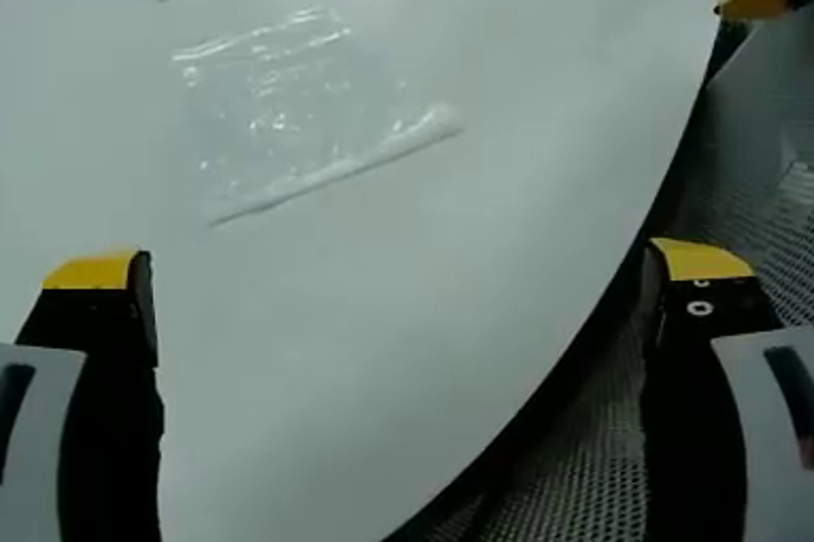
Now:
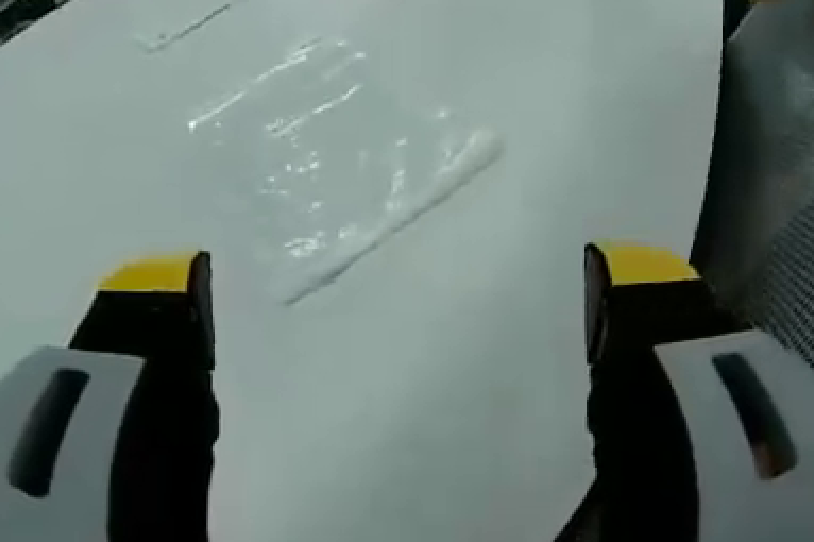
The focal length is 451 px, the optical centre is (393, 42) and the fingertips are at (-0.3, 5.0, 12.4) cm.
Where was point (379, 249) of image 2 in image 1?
[316, 194]
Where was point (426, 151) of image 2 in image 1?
[383, 118]
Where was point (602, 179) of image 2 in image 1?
[551, 171]
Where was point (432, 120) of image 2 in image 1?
[397, 91]
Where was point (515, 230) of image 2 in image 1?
[451, 200]
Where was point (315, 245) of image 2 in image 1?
[259, 182]
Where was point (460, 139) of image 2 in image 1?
[417, 113]
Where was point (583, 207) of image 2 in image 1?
[525, 192]
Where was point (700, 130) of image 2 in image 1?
[662, 144]
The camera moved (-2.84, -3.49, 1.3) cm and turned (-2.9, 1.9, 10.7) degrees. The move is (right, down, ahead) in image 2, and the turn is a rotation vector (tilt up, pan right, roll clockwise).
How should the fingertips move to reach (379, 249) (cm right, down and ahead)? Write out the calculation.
Match in image 1: (316, 194)
Lens distortion: too large to triangulate
Depth by eye ≈ 23.8 cm
Right of the camera ≈ -0.8 cm
Down from the camera ≈ 11.8 cm
From the fingertips = (right, down, depth) − fingertips = (-0.8, 11.8, 23.8) − (-0.3, 5.0, 12.4) = (-0.5, 6.8, 11.4) cm
Would the fingertips close on that exact spot? no
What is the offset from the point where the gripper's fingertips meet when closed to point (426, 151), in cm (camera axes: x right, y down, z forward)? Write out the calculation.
Match in image 1: (383, 118)
Lens distortion: small
Corrected for the turn = (383, 118) rotated by (2.9, -1.9, -10.7) degrees = (380, 97)
Shift in y = 97 − 151 = -54 px
Pixels from centre = 97 − 42 = 55 px
Depth = (focal length × move down − pixels from centre × move ahead) ÷ shift = (451 × (-3.49) − 55 × 1.3) ÷ (-54) = (-1573.99 − 71.5) ÷ (-54) = -1645.49 ÷ (-54) = 30.5 cm
Right of the camera ≈ 2.2 cm
Down from the camera ≈ 7.6 cm
From the fingertips = (right, down, depth) − fingertips = (2.2, 7.6, 30.5) − (-0.3, 5.0, 12.4) = (2.5, 2.6, 18.1) cm
Would the fingertips close on that exact spot? no
